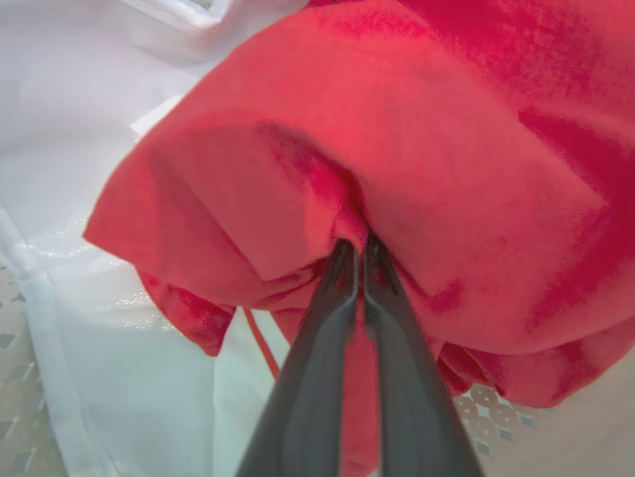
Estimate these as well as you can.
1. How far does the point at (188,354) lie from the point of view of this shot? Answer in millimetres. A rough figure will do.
From where the picture was taken, the point at (188,354) is about 154 mm away.
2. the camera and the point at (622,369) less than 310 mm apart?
Yes.
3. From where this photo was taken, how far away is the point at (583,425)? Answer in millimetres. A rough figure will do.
Relative to the camera, the point at (583,425) sits at a depth of 128 mm.
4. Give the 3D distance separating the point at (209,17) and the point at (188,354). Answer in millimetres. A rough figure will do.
A straight line from the point at (209,17) to the point at (188,354) would be 137 mm long.
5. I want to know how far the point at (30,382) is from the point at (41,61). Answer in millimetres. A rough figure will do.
The real-world distance between the point at (30,382) and the point at (41,61) is approximately 108 mm.
